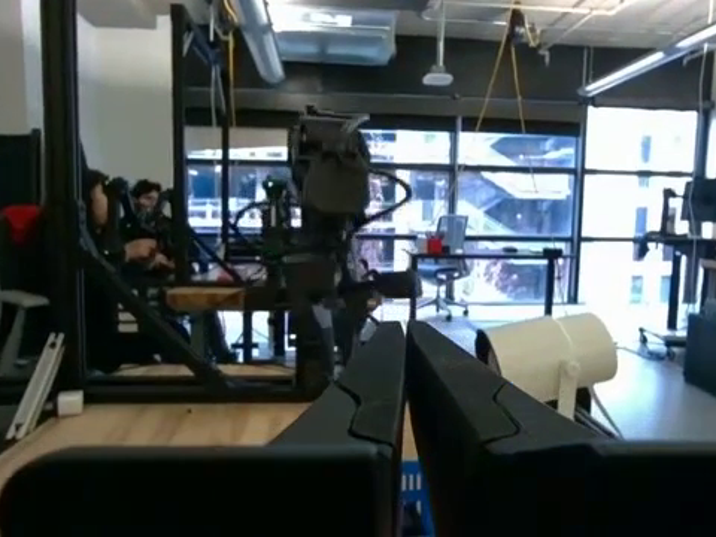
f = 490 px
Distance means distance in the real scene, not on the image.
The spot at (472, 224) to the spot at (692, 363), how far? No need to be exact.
Close to 202 centimetres.
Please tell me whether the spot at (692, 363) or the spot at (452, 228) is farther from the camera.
The spot at (452, 228) is further away.
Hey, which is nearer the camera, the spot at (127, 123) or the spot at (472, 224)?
The spot at (127, 123), it seems.
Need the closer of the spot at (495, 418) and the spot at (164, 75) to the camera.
The spot at (495, 418) sits closer.
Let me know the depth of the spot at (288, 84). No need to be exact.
Maybe 418 centimetres.
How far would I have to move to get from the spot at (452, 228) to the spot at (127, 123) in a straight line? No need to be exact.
About 274 centimetres, straight-line.
